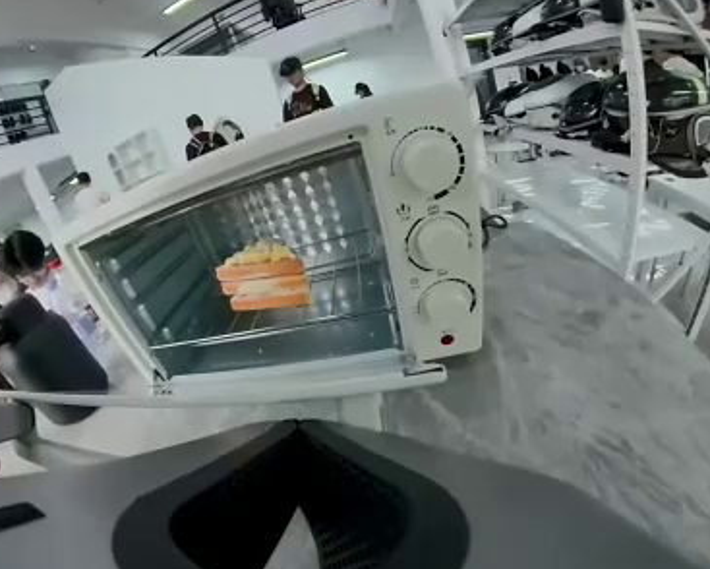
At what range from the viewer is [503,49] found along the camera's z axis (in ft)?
4.34

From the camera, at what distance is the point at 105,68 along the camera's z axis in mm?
2472

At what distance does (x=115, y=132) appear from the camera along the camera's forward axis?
2.92 meters

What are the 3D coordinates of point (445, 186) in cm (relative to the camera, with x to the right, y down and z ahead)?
(6.6, -6.9, 20.2)

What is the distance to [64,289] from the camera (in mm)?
488

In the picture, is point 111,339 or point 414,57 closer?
point 111,339

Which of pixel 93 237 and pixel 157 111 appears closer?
pixel 93 237

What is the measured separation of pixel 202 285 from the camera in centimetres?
45.4

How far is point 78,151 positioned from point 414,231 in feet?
17.51

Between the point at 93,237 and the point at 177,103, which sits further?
the point at 177,103

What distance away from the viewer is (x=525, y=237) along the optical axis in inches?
20.27

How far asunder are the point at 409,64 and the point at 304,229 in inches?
212.43

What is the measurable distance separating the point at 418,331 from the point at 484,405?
9.6 centimetres

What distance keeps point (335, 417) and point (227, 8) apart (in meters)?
6.14

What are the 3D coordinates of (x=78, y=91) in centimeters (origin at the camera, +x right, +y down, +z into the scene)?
(-387.8, -283.5, 252.5)

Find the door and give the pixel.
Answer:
(256, 395)

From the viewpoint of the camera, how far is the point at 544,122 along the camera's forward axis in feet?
4.23

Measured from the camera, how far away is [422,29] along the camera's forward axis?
3.97m
